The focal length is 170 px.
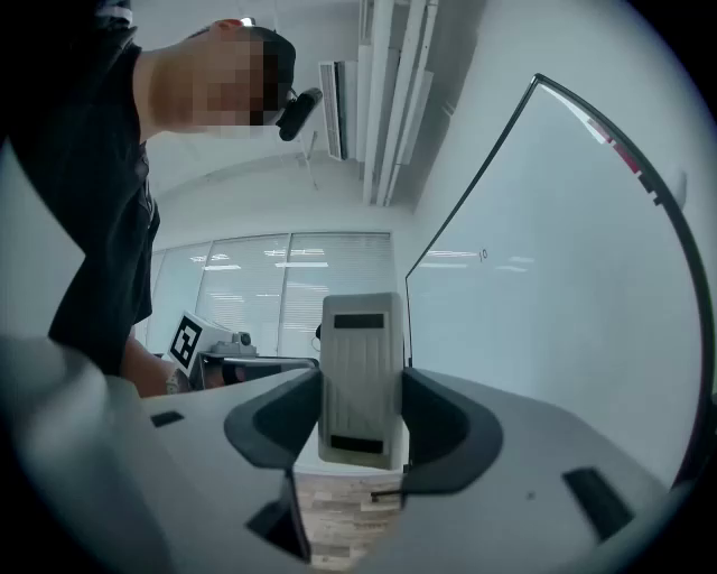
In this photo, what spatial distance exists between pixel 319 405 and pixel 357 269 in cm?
161.6

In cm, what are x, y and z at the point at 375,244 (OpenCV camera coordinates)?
(16.3, -44.0, 176.0)

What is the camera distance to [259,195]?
6.358 ft

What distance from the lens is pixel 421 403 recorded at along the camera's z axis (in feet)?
0.226

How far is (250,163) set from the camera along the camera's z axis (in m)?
2.069

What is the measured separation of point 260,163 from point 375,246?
2.319 meters

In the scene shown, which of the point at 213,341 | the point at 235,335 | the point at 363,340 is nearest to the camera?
the point at 363,340

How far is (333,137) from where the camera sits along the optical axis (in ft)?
4.036

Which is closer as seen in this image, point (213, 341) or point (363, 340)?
point (363, 340)

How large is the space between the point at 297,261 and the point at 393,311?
5.758 feet

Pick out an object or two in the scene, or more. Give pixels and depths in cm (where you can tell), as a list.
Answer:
- whiteboard (560, 293)
- pale ribbed eraser (362, 360): 9.3 cm

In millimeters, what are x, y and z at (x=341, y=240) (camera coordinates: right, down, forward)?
(-207, -492, 1769)

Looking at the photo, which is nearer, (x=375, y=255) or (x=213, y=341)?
(x=213, y=341)

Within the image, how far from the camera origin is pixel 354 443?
0.075 meters

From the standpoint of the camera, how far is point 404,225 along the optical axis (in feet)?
5.979

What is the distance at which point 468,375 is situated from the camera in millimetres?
466

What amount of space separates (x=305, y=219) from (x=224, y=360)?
6.410ft

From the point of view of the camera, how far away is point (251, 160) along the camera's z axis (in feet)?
5.981
